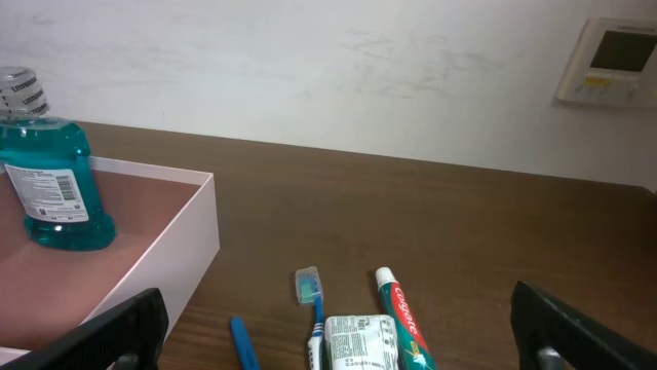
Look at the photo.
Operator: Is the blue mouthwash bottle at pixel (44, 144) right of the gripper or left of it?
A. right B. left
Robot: B
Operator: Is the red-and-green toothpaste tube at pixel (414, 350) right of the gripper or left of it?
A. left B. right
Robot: B
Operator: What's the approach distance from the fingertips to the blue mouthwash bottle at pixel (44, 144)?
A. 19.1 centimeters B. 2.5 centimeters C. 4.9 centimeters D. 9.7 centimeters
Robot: A
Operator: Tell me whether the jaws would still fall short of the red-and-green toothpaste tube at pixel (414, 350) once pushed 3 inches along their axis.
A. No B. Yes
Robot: B
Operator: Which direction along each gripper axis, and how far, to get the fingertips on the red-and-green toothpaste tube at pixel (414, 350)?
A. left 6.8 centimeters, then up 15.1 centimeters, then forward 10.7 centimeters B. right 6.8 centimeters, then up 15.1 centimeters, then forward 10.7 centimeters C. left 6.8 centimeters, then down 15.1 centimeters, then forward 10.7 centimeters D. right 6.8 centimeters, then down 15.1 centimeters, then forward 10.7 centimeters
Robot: D
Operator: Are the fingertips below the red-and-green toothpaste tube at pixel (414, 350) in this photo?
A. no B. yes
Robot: A
